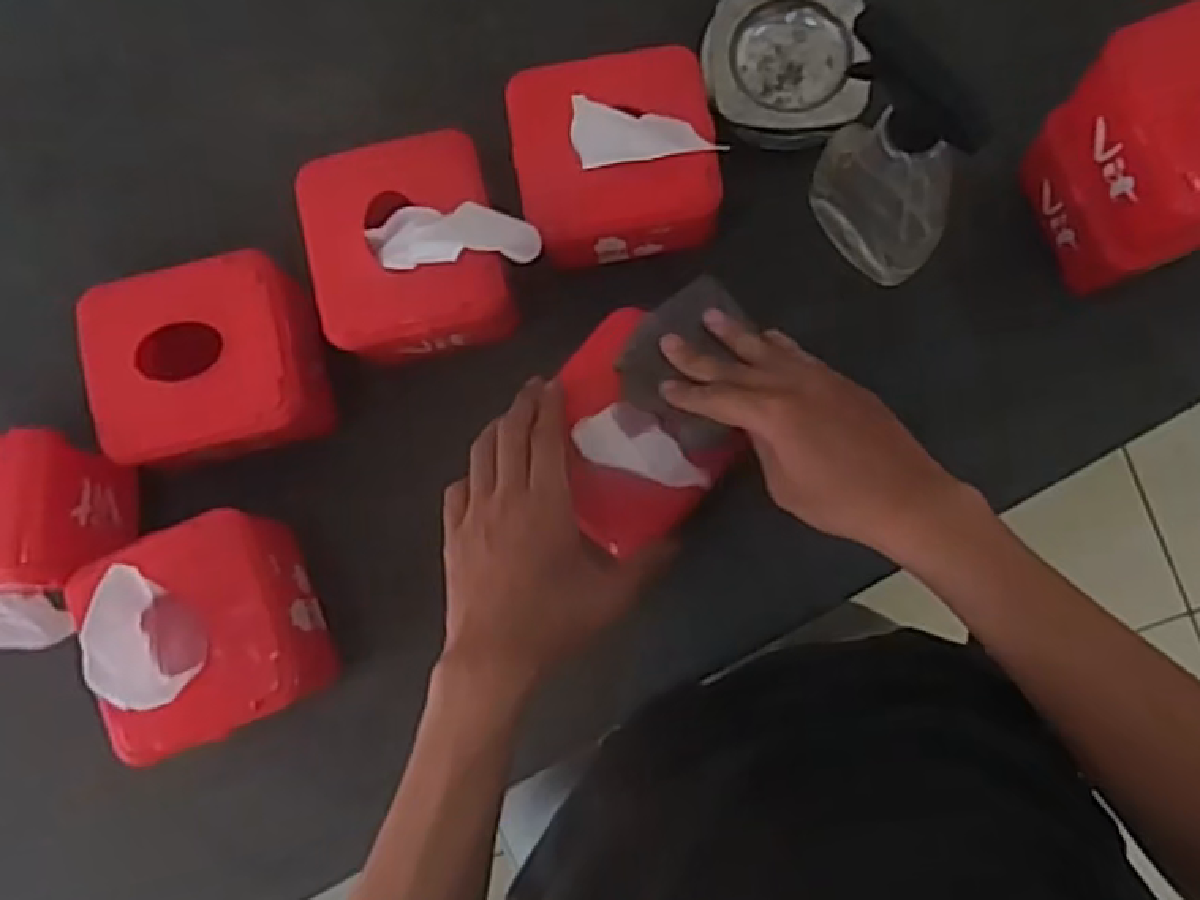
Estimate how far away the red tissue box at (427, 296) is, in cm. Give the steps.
Edge pixels: (375, 143), (426, 357)
True span ≈ 14.6 cm
Span in the image = √((426 - 375)² + (357 - 143)²) = 220 px
Focal length ≈ 960 px
Distance = focal length × true span / span in the image = 960 × 14.6 / 220 = 63.7 cm
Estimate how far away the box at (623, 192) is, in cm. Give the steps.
Edge pixels: (597, 55), (633, 260)
True span ≈ 13.6 cm
Span in the image = √((633 - 597)² + (260 - 55)²) = 208 px
Distance = focal length × true span / span in the image = 960 × 13.6 / 208 = 62.8 cm
